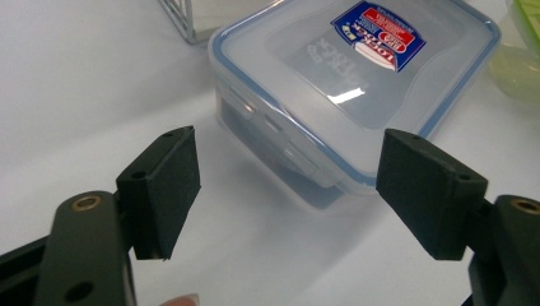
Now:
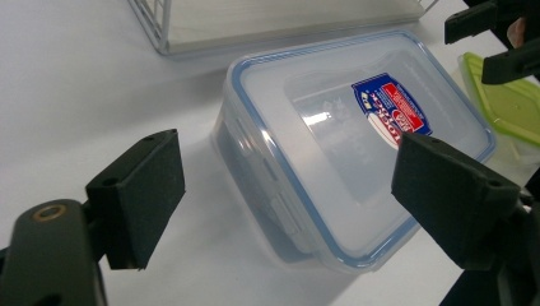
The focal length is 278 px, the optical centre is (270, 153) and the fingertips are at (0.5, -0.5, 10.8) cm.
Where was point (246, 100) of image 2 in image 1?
[233, 68]
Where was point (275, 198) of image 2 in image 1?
[287, 147]
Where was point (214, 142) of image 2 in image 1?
[220, 120]
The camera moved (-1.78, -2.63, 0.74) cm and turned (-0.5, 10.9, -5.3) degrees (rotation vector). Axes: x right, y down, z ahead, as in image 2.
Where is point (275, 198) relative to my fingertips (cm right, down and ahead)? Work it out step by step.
Match in image 1: (287, 147)
Lens distortion: small
Corrected for the turn = (287, 147) rotated by (0.5, -10.9, 5.3) degrees = (235, 144)
Parallax in y = 144 − 198 = -54 px
Pixels from centre = 144 − 153 = -9 px
Depth = (focal length × move down − pixels from centre × move ahead) / parallax = (278 × (-2.63) − (-9) × 0.74) / (-54) = (-731.14 − (-6.66)) / (-54) = -724.48 / (-54) = 13.4 cm
Right of the camera = (x − centre x) × depth / focal length = (275 − 270) × 13.4 / 278 = 0.2 cm
Down from the camera = (y − centre y) × depth / focal length = (198 − 153) × 13.4 / 278 = 2.2 cm
From the fingertips = (right, down, depth) − fingertips = (0.2, 2.2, 13.4) − (0.5, -0.5, 10.8) = (-0.3, 2.7, 2.6) cm
If I closed now, would that point be between the fingertips? no
